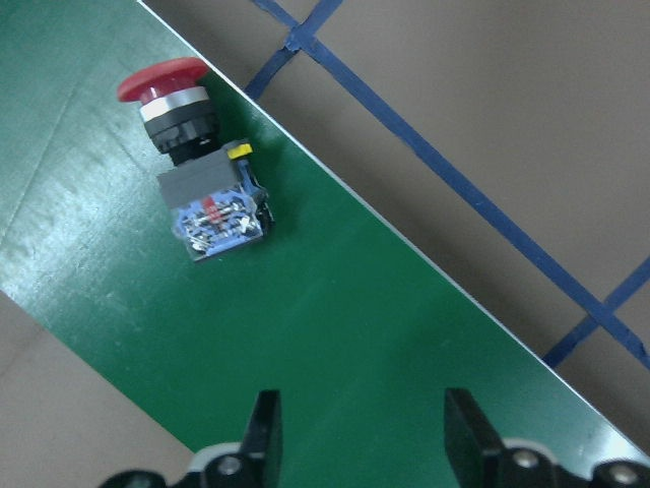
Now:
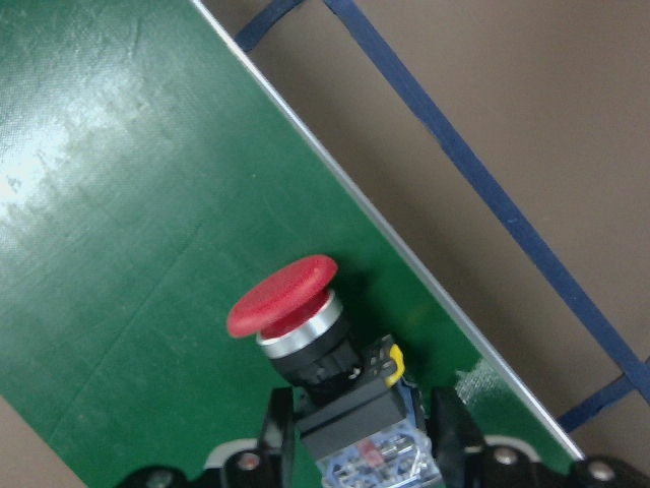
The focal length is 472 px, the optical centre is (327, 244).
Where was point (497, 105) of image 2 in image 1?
[453, 115]
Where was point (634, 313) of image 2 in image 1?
[588, 263]
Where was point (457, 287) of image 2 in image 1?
[444, 262]
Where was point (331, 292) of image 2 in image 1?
moved
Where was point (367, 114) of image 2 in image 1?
[354, 136]
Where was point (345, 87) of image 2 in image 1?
[334, 118]
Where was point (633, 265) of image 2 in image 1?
[580, 225]
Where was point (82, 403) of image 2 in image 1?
[170, 382]
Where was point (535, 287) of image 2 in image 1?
[506, 253]
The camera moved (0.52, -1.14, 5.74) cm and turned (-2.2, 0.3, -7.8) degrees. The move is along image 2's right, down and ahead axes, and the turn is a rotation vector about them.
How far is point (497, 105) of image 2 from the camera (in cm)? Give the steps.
In image 1: (453, 115)
Lens distortion: small
Without the rotation = (453, 115) rotated by (2.2, -0.3, 7.8) degrees = (469, 114)
Shift in x = 469 - 497 = -28 px
Pixels from centre = 469 - 327 = 142 px
Depth = (focal length × move right - pixels from centre × move ahead) / shift = (472 × 0.52 - 142 × 5.74) / (-28) = (245.44 - 815.08) / (-28) = -569.64 / (-28) = 20.3 cm
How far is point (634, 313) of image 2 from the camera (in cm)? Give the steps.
In image 1: (588, 263)
Lens distortion: small
Without the rotation = (588, 263) rotated by (2.2, -0.3, 7.8) degrees = (580, 280)
Shift in x = 580 - 634 = -54 px
Pixels from centre = 580 - 327 = 253 px
Depth = (focal length × move right - pixels from centre × move ahead) / shift = (472 × 0.52 - 253 × 5.74) / (-54) = (245.44 - 1452.22) / (-54) = -1206.78 / (-54) = 22.3 cm
